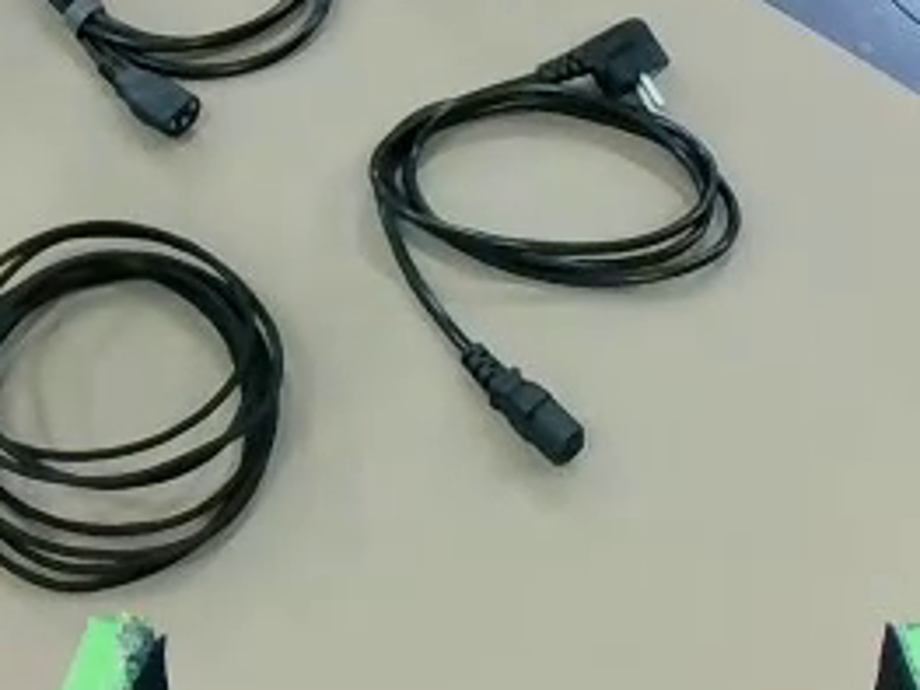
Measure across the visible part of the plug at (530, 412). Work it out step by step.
Actual span ≈ 6.3 cm
Endpoints: (464, 353), (577, 454)
Span in pixels = sqrt((577 - 464)^2 + (454 - 353)^2) = 152 px
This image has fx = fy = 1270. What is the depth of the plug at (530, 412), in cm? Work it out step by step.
Distance from the camera = focal length * actual span / span in pixels = 1270 * 6.3 / 152 = 52.6 cm
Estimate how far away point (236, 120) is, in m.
0.598
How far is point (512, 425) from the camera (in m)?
0.519
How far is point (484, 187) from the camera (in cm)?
58.9
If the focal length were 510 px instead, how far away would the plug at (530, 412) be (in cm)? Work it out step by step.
Distance from the camera = focal length * actual span / span in pixels = 510 * 6.3 / 152 = 21.1 cm
